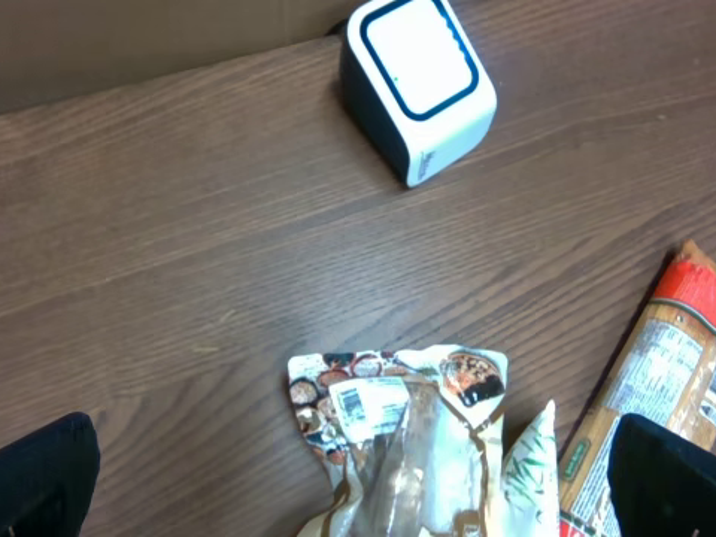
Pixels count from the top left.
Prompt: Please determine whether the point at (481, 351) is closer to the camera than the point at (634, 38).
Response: yes

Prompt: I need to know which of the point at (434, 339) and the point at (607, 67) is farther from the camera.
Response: the point at (607, 67)

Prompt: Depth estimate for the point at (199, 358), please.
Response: 35.1 cm

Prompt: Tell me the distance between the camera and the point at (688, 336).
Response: 36.1 cm

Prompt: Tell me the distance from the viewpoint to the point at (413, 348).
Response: 37.1 cm

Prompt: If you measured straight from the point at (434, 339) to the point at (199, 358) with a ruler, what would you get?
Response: 17.7 cm

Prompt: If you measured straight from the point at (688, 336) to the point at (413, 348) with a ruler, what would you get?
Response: 20.3 cm

